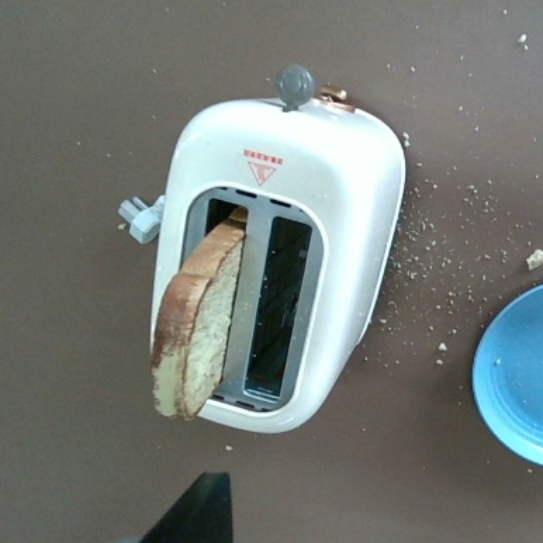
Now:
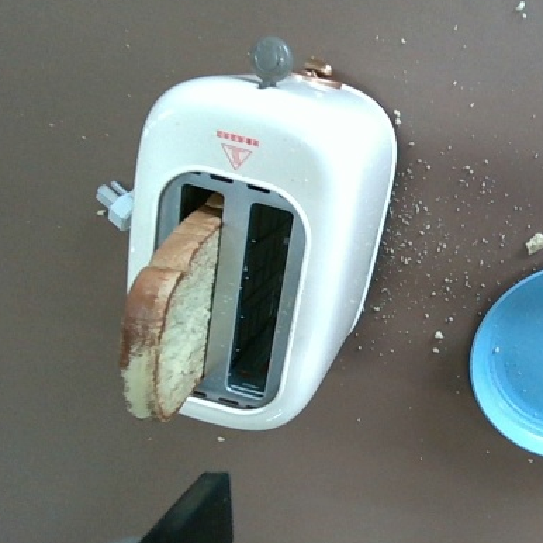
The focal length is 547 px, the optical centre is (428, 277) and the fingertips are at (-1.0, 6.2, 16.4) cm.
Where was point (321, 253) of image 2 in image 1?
[337, 264]
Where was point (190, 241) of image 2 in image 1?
[217, 250]
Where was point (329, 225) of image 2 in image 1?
[345, 238]
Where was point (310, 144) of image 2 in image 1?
[329, 163]
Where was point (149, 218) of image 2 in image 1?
[178, 230]
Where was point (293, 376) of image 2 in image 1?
[307, 381]
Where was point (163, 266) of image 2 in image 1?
[194, 273]
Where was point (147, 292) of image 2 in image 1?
[180, 296]
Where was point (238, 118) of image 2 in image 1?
[264, 139]
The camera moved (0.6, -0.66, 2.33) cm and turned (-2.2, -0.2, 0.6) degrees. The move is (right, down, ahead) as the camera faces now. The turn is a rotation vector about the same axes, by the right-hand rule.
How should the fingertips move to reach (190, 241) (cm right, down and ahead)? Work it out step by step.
In image 1: (217, 250)
Lens distortion: small
Without the rotation = (217, 250) rotated by (2.2, 0.2, -0.6) degrees = (218, 231)
Parallax in x = 218 − 190 = 28 px
Pixels from centre = 218 − 428 = -210 px
Depth = (focal length × move right − pixels from centre × move ahead) ÷ parallax = (547 × 0.6 − (-210) × 2.33) ÷ 28 = (328.2 − (-489.3)) ÷ 28 = 817.5 ÷ 28 = 29.2 cm
Right of the camera = (x − centre x) × depth ÷ focal length = (190 − 428) × 29.2 ÷ 547 = -12.7 cm
Down from the camera = (y − centre y) × depth ÷ focal length = (241 − 277) × 29.2 ÷ 547 = -1.9 cm
Offset = (right, down, depth) − fingertips = (-12.7, -1.9, 29.2) − (-1.0, 6.2, 16.4) = (-11.7, -8.1, 12.8) cm
Is that point where the fingertips would close? no
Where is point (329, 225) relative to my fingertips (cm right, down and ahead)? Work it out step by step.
In image 1: (345, 238)
Lens distortion: small
Without the rotation = (345, 238) rotated by (2.2, 0.2, -0.6) degrees = (346, 218)
Parallax in x = 346 − 329 = 17 px
Pixels from centre = 346 − 428 = -82 px
Depth = (focal length × move right − pixels from centre × move ahead) ÷ parallax = (547 × 0.6 − (-82) × 2.33) ÷ 17 = (328.2 − (-191.06)) ÷ 17 = 519.26 ÷ 17 = 30.5 cm
Right of the camera = (x − centre x) × depth ÷ focal length = (329 − 428) × 30.5 ÷ 547 = -5.5 cm
Down from the camera = (y − centre y) × depth ÷ focal length = (225 − 277) × 30.5 ÷ 547 = -2.9 cm
Offset = (right, down, depth) − fingertips = (-5.5, -2.9, 30.5) − (-1.0, 6.2, 16.4) = (-4.5, -9.1, 14.1) cm
Is that point where the fingertips would close? no
